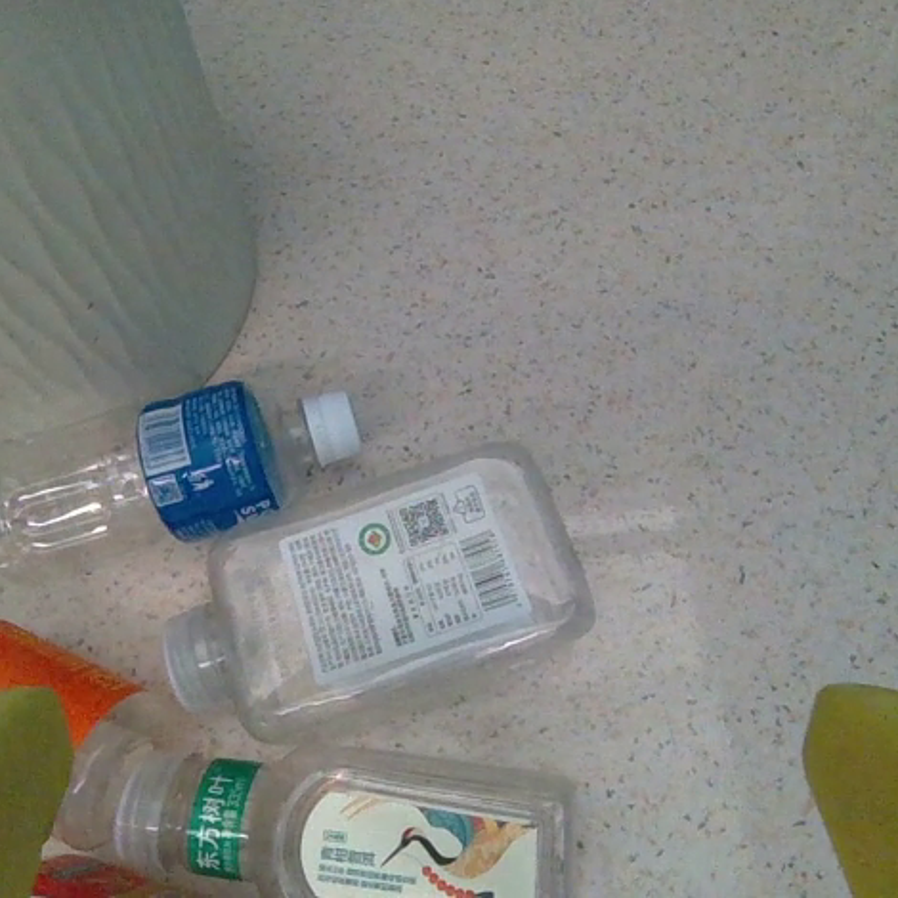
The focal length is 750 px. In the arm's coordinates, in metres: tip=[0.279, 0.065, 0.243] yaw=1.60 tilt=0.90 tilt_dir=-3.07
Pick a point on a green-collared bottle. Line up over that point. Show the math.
Green-collared bottle: pixel (346, 830)
Where the gripper would land: (467, 771)
Error right in the image ≈ -0.040 m
Error up in the image ≈ -0.018 m
Image right, in the arm's axes = (cos(yaw), sin(yaw)) = (cos(1.60), sin(1.60)) = (-0.029, 1.000)
Image up, in the arm's axes = (-sin(yaw), cos(yaw)) = (-1.000, -0.029)
Move = error right × image right + error up × image up = -0.040 × (-0.029, 1.000) + (-0.018) × (-1.000, -0.029) = (0.019, -0.039) m
Target = tip + move = (0.279, 0.065) + (0.019, -0.039) = (0.298, 0.026) m
Length of the move = √(0.019² + (-0.039)²) = 0.043 m
Lined up already (within 0.02 m)? 0.043 ≥ 0.02, so no
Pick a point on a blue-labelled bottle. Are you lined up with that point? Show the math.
Blue-labelled bottle: pixel (163, 482)
Where the gripper would land: (467, 771)
Error right in the image ≈ -0.118 m
Error up in the image ≈ 0.108 m
Image right, in the arm's axes = (cos(yaw), sin(yaw)) = (cos(1.60), sin(1.60)) = (-0.029, 1.000)
Image up, in the arm's axes = (-sin(yaw), cos(yaw)) = (-1.000, -0.029)
Move = error right × image right + error up × image up = -0.118 × (-0.029, 1.000) + 0.108 × (-1.000, -0.029) = (-0.105, -0.121) m
Target = tip + move = (0.279, 0.065) + (-0.105, -0.121) = (0.174, -0.056) m
Length of the move = √((-0.105)² + (-0.121)²) = 0.160 m
Lined up (within 0.02 m)? 0.160 ≥ 0.02, so no
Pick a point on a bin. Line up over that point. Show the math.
Bin: pixel (2, 193)
Where the gripper would land: (467, 771)
Error right in the image ≈ -0.131 m
Error up in the image ≈ 0.158 m
Image right, in the arm's axes = (cos(yaw), sin(yaw)) = (cos(1.60), sin(1.60)) = (-0.029, 1.000)
Image up, in the arm's axes = (-sin(yaw), cos(yaw)) = (-1.000, -0.029)
Move = error right × image right + error up × image up = -0.131 × (-0.029, 1.000) + 0.158 × (-1.000, -0.029) = (-0.154, -0.136) m
Target = tip + move = (0.279, 0.065) + (-0.154, -0.136) = (0.125, -0.071) m
Length of the move = √((-0.154)² + (-0.136)²) = 0.205 m
Lined up already (within 0.02 m)? 0.205 ≥ 0.02, so no
